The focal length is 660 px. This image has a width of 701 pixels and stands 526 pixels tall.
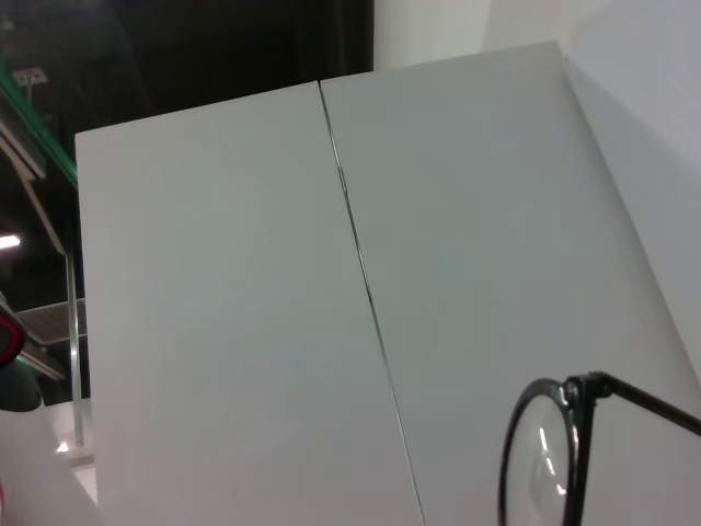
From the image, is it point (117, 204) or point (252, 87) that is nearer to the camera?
point (117, 204)

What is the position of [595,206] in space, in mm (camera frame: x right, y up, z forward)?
(315, 78, 885)

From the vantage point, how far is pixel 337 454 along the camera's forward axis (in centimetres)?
77.5

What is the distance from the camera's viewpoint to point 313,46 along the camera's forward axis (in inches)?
115.28

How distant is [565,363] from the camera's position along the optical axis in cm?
81.7

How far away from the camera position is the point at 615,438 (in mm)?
791

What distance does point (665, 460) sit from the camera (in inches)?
31.01

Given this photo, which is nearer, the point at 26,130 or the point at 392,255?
the point at 392,255

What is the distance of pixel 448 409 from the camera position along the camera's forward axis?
795 millimetres

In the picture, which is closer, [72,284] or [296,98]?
[296,98]

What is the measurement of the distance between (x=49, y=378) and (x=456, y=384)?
10.796 feet

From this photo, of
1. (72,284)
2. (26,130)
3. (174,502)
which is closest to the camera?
(174,502)

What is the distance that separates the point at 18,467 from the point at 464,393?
1.694 ft

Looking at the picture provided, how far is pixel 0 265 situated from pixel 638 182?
318.1 cm

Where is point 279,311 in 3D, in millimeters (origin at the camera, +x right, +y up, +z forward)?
(-98, -58, 833)

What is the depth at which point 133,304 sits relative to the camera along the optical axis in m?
0.84

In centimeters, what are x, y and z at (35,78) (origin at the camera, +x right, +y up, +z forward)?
(-134.5, 78.2, 279.6)

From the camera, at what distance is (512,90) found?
3.098 feet

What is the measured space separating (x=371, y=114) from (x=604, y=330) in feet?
1.38

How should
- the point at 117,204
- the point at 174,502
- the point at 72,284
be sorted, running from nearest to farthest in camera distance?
the point at 174,502
the point at 117,204
the point at 72,284

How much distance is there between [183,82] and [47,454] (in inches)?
109.43

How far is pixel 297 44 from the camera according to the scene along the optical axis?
2912 millimetres

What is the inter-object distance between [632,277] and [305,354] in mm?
428
